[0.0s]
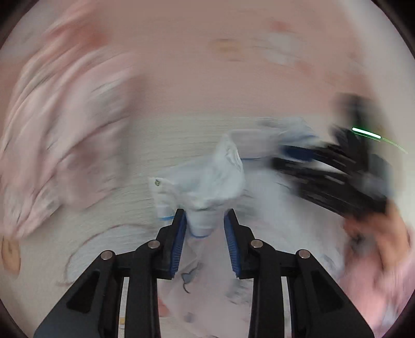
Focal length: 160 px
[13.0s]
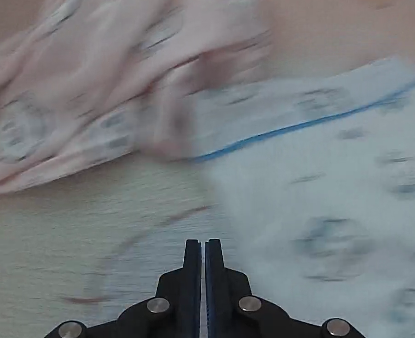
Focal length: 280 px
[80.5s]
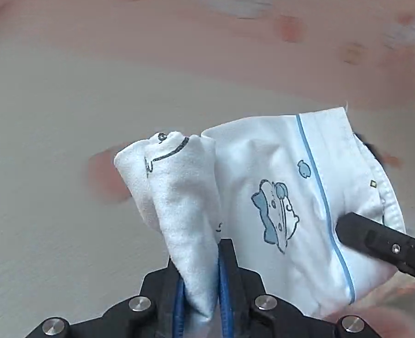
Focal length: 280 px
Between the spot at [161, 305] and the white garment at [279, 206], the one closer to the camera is the spot at [161, 305].
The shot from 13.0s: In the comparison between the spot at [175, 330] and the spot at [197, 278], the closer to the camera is the spot at [175, 330].
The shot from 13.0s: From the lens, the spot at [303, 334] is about 6.6 cm away.
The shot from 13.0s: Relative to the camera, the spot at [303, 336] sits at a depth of 6.5 cm.
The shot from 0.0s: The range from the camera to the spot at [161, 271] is 6.1 cm.
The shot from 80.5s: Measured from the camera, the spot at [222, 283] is 9.3 cm away.
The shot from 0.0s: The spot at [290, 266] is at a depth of 6.0 cm.
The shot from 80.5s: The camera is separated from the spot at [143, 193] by 11.3 cm.
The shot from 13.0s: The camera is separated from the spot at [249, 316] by 7.0 cm.
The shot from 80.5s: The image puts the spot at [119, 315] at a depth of 7.0 cm.
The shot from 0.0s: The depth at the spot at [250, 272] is 6.2 cm.
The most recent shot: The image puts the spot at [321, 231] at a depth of 14.7 cm.
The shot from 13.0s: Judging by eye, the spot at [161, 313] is 7.1 cm from the camera.
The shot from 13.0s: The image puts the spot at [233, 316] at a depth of 7.4 cm.
